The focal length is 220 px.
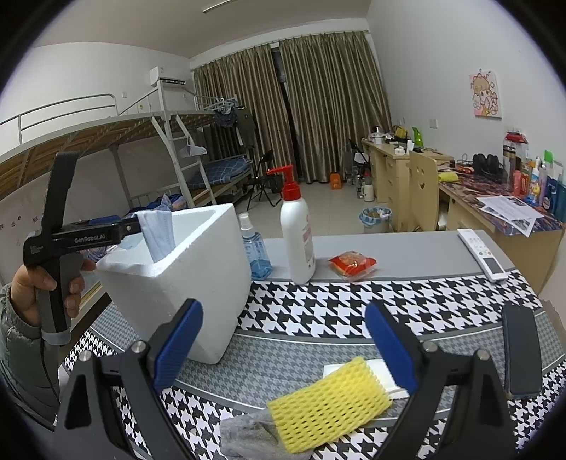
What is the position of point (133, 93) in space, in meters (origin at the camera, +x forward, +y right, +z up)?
(1.938, -2.094, 2.052)

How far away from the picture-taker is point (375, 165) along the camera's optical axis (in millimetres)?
2331

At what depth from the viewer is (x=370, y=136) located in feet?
8.35

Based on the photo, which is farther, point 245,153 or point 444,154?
point 245,153

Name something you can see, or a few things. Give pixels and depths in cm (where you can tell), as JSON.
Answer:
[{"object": "mask", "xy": [157, 234], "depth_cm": 21.6}, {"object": "yellow foam net", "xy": [329, 403]}, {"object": "red packet", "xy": [352, 265], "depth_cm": 35.6}, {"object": "white pump bottle", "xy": [297, 241], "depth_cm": 33.3}, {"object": "box", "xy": [184, 283], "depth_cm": 20.4}, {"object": "blue spray bottle", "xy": [256, 251], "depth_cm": 39.0}]

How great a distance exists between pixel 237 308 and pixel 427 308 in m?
0.29

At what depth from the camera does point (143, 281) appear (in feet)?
0.59

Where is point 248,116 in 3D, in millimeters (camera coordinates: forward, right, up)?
(3202, -589, 2109)

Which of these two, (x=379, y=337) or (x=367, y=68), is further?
(x=367, y=68)

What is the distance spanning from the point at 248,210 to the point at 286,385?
2.94 meters

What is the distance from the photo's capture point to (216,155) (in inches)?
149.17

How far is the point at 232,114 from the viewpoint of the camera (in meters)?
2.58

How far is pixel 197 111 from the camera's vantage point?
6.890 ft

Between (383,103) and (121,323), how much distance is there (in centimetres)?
394.2

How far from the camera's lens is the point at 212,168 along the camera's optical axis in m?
3.31

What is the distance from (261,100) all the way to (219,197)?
1.85 metres

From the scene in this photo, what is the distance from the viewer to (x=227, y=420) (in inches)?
5.58

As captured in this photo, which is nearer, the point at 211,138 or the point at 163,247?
the point at 163,247
